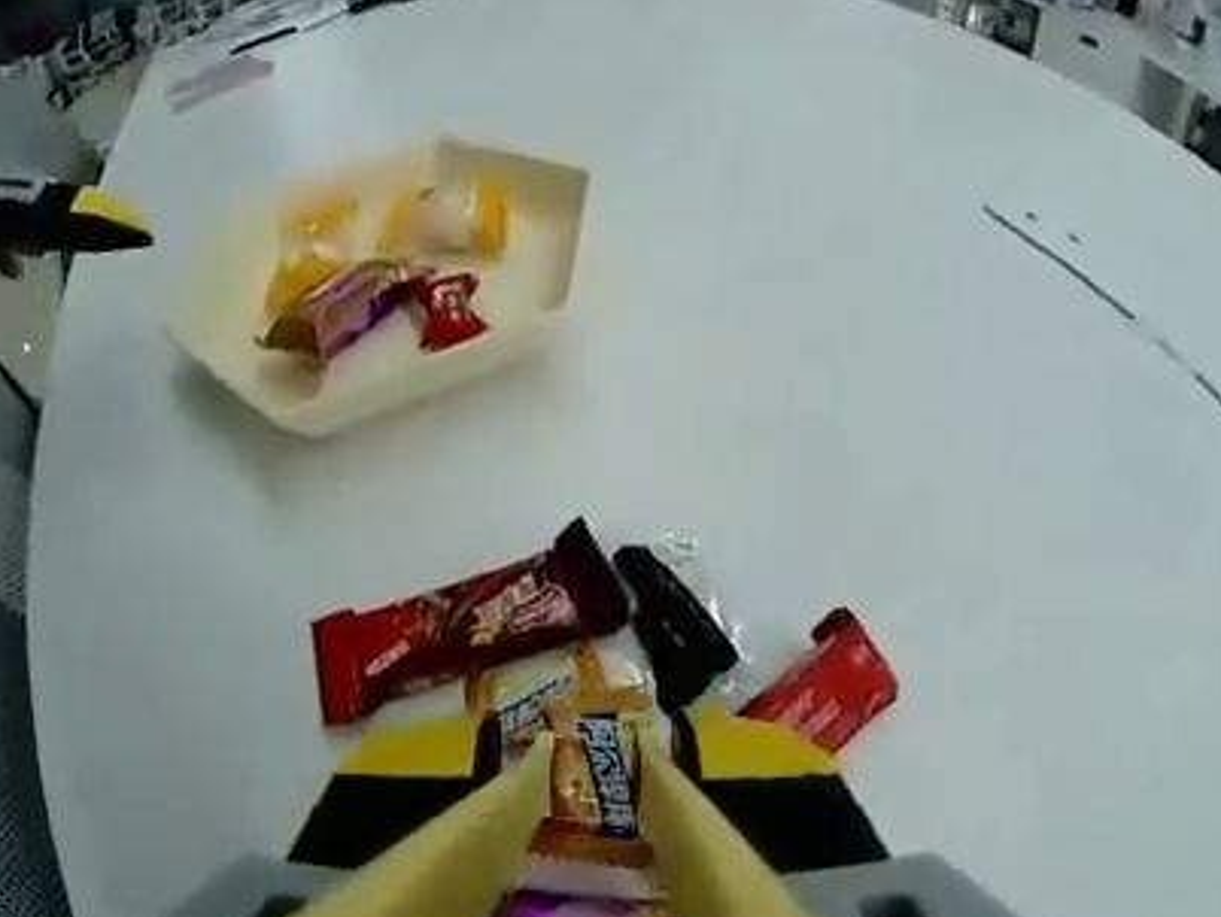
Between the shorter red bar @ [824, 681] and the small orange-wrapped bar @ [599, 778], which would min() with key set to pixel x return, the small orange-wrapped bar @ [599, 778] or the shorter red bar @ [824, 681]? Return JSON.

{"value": "the small orange-wrapped bar"}

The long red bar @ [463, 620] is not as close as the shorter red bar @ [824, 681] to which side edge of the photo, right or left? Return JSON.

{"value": "right"}

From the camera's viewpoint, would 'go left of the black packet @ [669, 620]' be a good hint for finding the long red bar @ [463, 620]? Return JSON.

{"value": "yes"}

